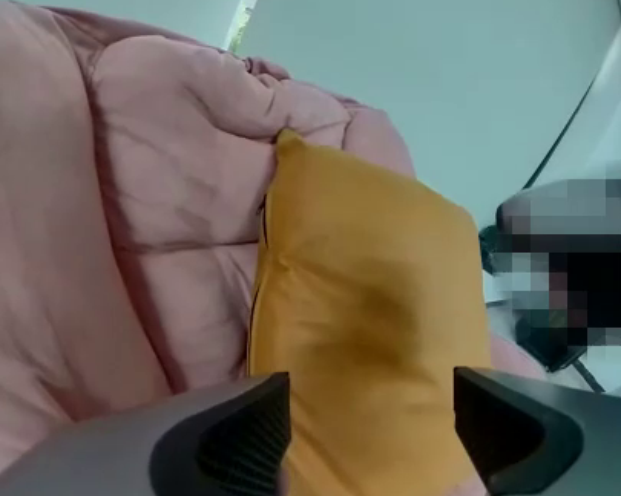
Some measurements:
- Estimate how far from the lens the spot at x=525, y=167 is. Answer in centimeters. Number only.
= 93.2
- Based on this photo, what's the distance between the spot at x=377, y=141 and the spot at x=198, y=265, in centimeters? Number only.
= 35.8
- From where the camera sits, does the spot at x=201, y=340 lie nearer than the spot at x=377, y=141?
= yes
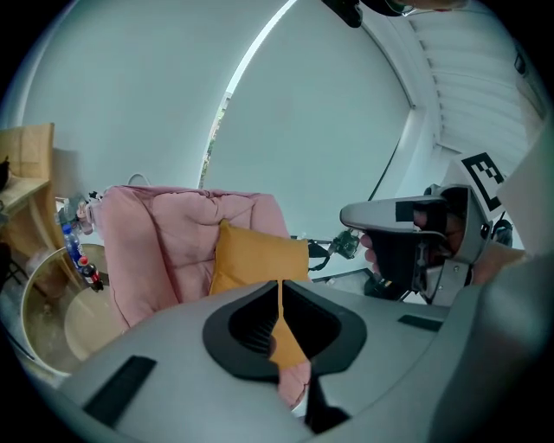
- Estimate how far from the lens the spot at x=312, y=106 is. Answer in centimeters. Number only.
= 61.9
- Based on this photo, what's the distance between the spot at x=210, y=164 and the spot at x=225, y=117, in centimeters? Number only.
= 24.8
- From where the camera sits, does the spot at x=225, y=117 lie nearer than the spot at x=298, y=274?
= no
